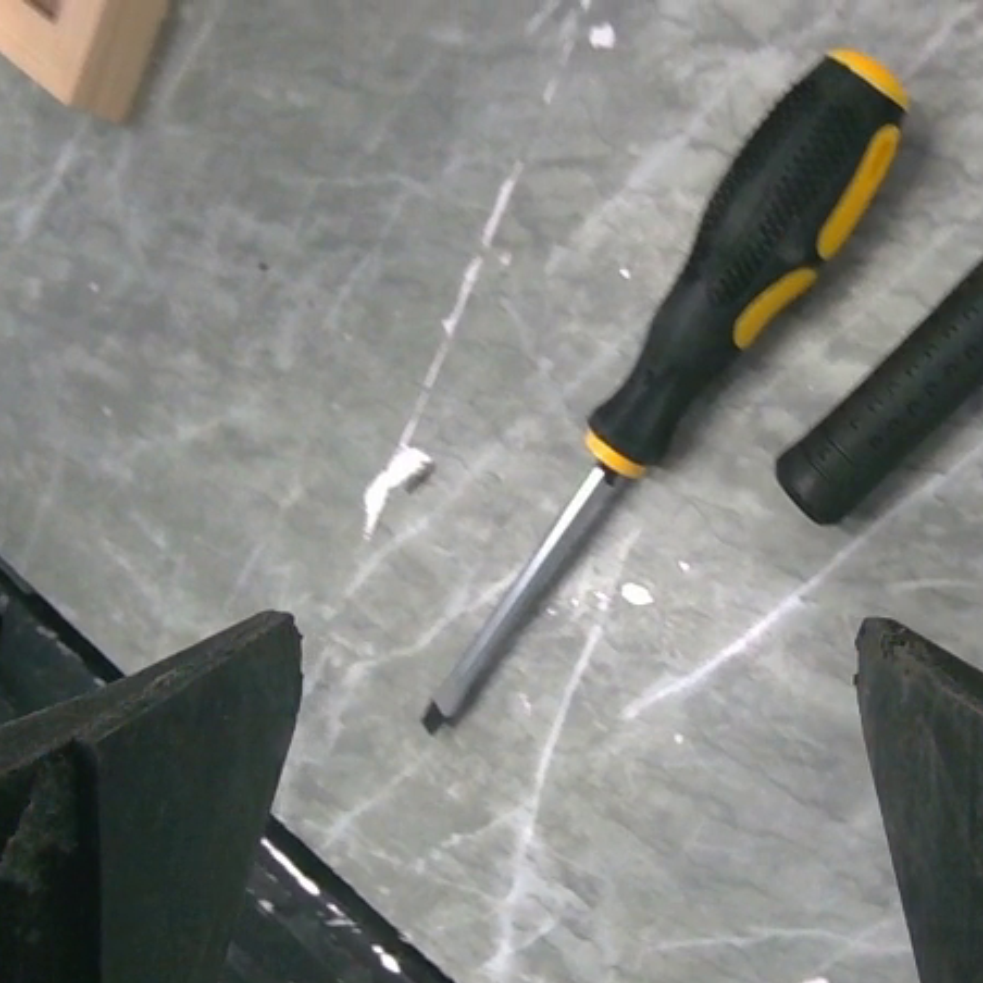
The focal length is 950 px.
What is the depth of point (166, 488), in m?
0.32
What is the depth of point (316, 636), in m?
0.29
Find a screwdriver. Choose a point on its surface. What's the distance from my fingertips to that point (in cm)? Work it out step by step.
Where the fingertips would meet: pixel (574, 636), depth: about 14.9 cm
Screwdriver: pixel (807, 172), depth: about 19.0 cm
Ahead = object depth - fingertip depth = 19.0 - 14.9 = 4.1 cm
Right of the fingertips: about 4.6 cm
Down from the fingertips: about -8.8 cm
Total distance = sqrt(ahead^2 + right^2 + down^2) = sqrt(4.1^2 + 4.6^2 + (-8.8)^2) = 10.7 cm
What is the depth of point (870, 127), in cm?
18.8
